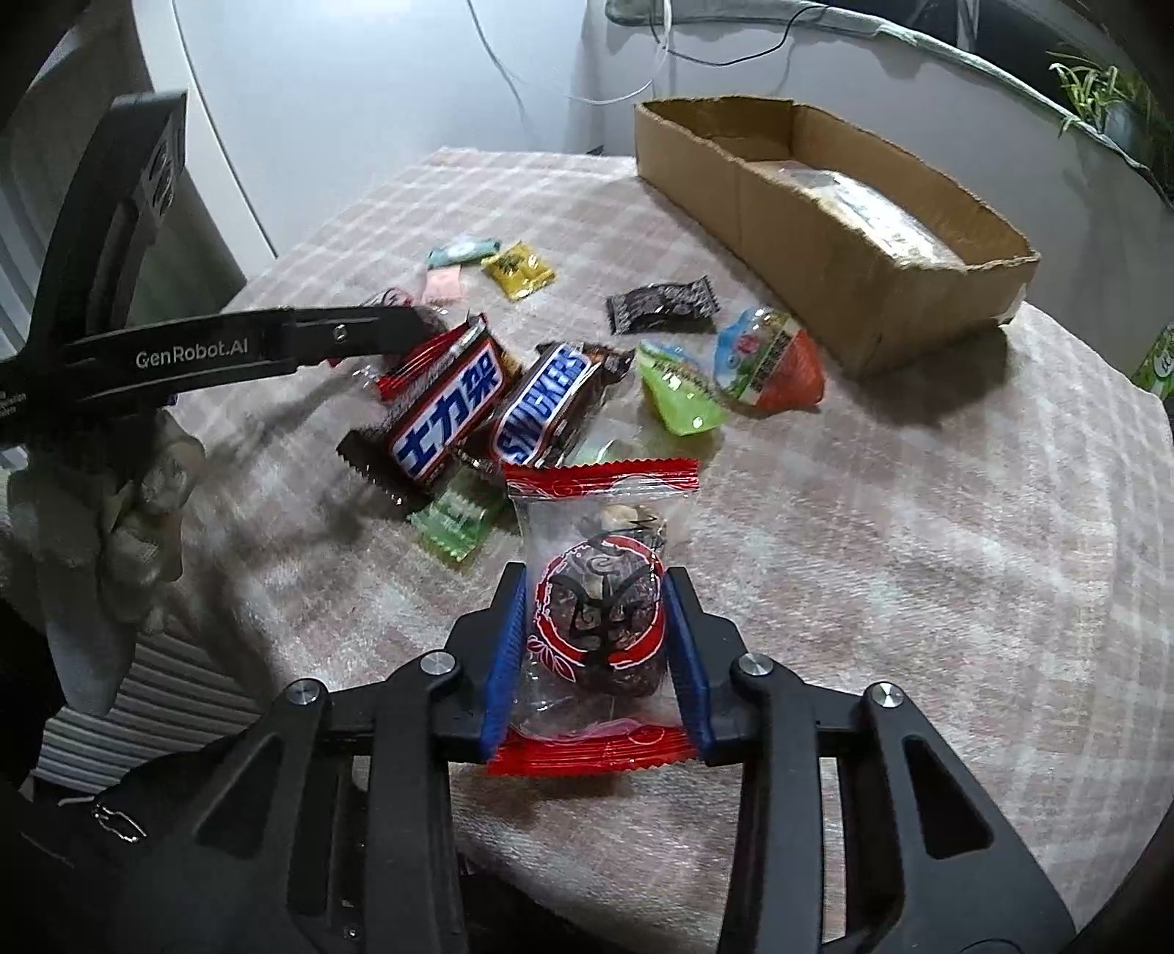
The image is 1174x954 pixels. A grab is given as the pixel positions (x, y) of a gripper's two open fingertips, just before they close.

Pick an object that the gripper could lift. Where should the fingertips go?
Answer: [[613, 427], [726, 385]]

